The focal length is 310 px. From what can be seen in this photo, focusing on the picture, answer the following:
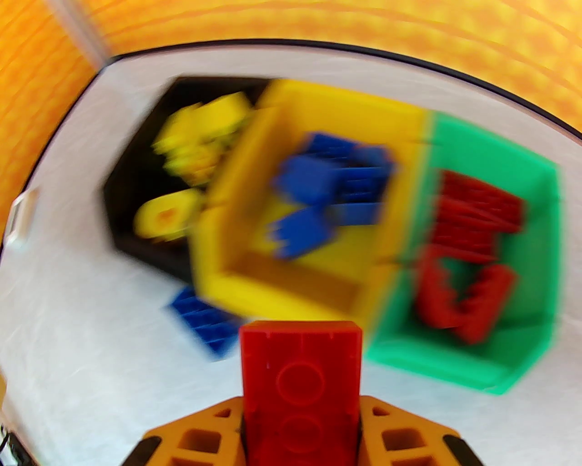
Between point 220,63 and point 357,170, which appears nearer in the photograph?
point 357,170

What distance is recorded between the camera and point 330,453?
0.067 m

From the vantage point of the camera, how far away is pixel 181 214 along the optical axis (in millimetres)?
246

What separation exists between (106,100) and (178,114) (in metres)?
0.276

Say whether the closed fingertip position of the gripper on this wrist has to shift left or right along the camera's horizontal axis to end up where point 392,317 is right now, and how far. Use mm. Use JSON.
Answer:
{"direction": "right", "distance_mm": 54}

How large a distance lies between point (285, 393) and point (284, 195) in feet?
0.681

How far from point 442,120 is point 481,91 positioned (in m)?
0.208

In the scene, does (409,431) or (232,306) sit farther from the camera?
(232,306)

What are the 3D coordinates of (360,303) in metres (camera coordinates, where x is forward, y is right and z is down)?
(0.172, 0.039, 0.031)

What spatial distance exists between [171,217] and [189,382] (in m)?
0.144

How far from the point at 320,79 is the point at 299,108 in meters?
0.119

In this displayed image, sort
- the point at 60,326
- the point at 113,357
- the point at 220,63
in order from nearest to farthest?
the point at 113,357
the point at 60,326
the point at 220,63

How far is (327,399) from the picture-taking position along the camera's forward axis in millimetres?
70

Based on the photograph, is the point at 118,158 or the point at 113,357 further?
the point at 113,357

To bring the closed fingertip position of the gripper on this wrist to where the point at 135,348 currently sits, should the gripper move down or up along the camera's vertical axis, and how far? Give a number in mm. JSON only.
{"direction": "down", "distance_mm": 47}

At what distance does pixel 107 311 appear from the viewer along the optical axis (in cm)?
27.0

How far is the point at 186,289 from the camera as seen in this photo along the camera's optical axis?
237 mm

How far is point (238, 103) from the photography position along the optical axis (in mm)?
235

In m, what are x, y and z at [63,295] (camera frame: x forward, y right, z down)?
(0.288, -0.282, 0.057)

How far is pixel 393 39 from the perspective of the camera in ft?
1.001

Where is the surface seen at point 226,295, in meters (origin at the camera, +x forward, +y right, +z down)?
(0.212, -0.047, 0.033)

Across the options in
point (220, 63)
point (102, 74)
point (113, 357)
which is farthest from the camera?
point (102, 74)

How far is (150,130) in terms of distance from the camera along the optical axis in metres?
0.247

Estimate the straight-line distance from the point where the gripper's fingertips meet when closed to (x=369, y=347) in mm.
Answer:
103

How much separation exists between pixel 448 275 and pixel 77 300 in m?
0.381

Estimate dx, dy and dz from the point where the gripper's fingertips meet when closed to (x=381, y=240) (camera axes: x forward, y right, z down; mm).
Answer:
(83, 49, -54)

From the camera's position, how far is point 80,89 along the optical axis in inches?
18.21
